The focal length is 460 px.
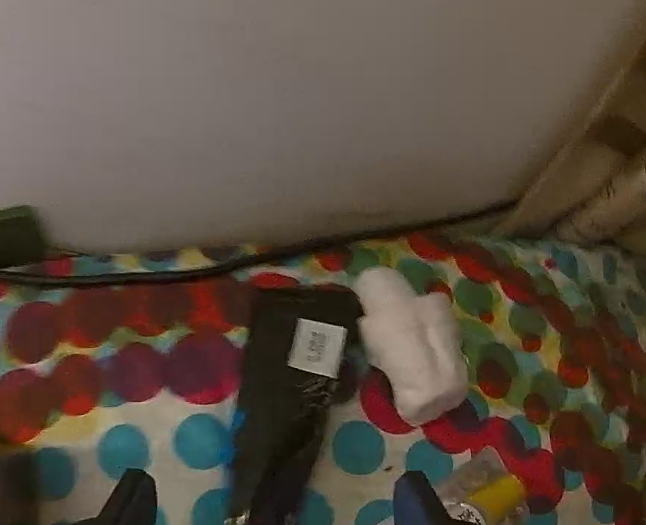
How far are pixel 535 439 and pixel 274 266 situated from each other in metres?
0.161

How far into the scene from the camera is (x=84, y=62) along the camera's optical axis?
14.4 centimetres

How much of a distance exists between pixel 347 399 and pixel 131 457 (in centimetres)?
9.8

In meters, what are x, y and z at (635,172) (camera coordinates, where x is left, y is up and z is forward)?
(-0.182, 0.062, 0.219)

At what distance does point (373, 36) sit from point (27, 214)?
0.177 meters

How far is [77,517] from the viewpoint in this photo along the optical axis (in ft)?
0.471

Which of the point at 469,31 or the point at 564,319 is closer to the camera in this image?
the point at 469,31

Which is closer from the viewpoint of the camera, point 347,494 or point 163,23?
point 163,23

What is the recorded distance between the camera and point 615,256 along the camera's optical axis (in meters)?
0.293

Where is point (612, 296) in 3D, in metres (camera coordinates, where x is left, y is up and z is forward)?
(-0.206, -0.013, 0.278)

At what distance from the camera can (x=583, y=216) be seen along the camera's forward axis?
10.28 inches

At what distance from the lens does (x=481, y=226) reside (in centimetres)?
26.2

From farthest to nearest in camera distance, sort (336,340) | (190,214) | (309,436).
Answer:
(190,214) → (336,340) → (309,436)

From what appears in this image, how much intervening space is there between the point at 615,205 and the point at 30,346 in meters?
0.329

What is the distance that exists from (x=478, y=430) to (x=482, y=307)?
7.0cm

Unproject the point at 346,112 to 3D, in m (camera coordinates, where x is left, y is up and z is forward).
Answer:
(-0.011, 0.067, 0.196)

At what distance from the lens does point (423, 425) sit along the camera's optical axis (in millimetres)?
198

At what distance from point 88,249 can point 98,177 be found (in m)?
0.052

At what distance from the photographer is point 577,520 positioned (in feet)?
0.598

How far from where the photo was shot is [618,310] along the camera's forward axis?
27.2cm

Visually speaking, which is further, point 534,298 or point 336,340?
point 534,298

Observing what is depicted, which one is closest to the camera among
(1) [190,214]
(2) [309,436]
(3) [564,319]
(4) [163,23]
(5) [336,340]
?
(4) [163,23]

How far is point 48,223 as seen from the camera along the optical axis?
8.00 inches
